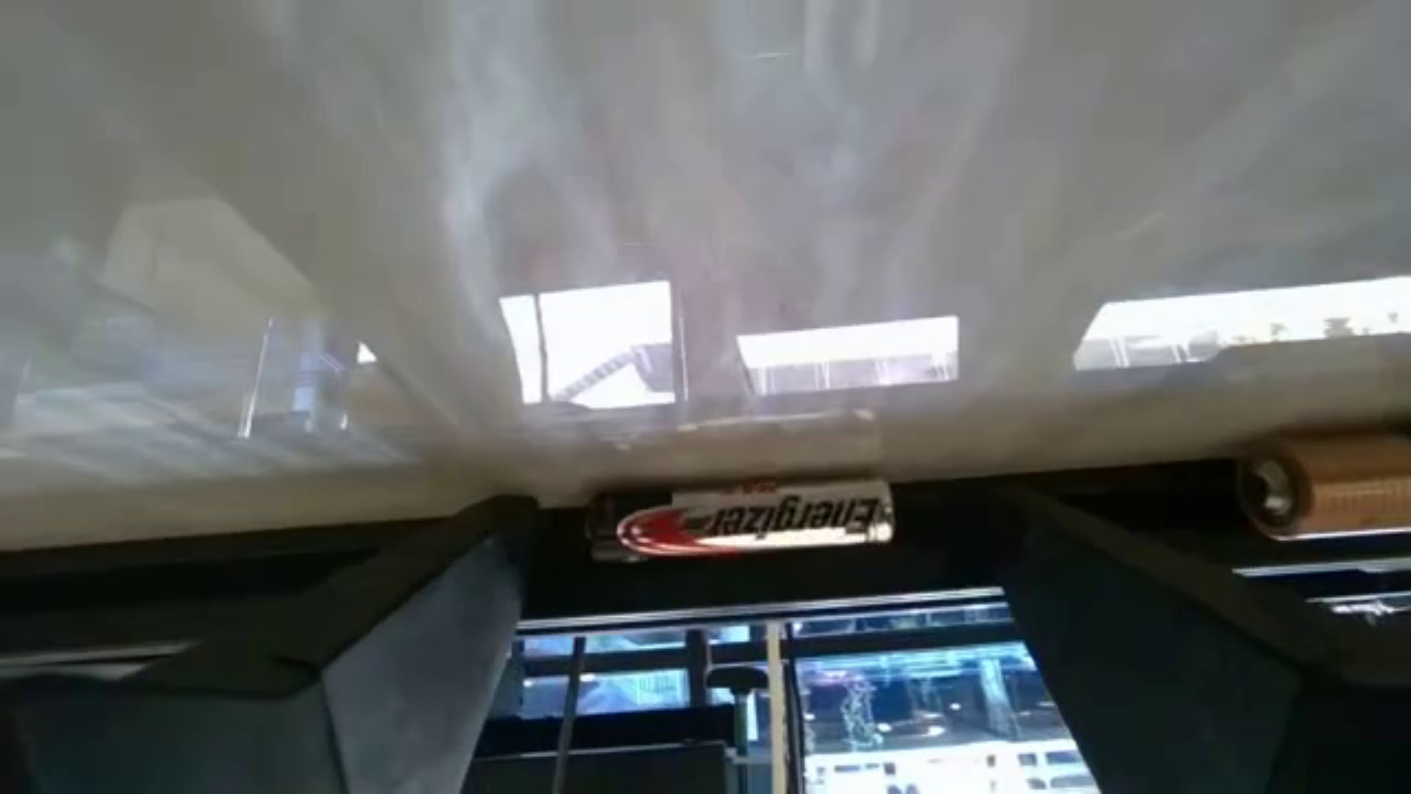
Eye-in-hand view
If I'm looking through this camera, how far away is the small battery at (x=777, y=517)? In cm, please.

10.1 centimeters

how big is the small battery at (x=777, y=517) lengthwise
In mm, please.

43 millimeters

